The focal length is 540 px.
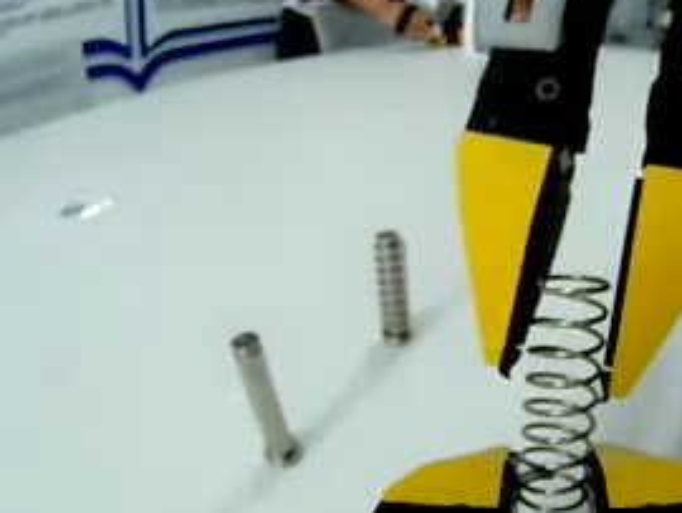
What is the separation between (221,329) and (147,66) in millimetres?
2226

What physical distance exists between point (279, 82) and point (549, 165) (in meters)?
1.014

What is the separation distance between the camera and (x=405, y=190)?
0.456m

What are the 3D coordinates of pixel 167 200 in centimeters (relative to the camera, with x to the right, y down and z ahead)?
(-16.6, -4.6, 48.7)

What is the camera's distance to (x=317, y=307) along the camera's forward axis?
30.9cm

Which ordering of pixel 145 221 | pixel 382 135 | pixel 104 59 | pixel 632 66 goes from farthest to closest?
pixel 104 59 > pixel 632 66 > pixel 382 135 > pixel 145 221

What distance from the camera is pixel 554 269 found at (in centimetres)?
31.2

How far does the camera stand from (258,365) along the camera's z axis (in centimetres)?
18.6

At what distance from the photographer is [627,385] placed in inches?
3.44

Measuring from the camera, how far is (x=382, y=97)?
0.834 m

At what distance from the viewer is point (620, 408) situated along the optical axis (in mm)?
203

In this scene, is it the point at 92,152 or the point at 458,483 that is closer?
the point at 458,483

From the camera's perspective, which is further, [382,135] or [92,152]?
[92,152]

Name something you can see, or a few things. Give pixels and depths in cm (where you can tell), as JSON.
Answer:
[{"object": "spring", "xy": [562, 387]}, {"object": "bare metal pin", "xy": [263, 398], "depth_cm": 19.2}]

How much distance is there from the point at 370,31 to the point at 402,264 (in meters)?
1.488

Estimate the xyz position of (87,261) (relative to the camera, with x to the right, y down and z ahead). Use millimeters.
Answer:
(-203, 9, 389)

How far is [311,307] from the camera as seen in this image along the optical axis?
310 millimetres

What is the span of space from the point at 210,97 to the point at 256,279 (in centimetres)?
69.6
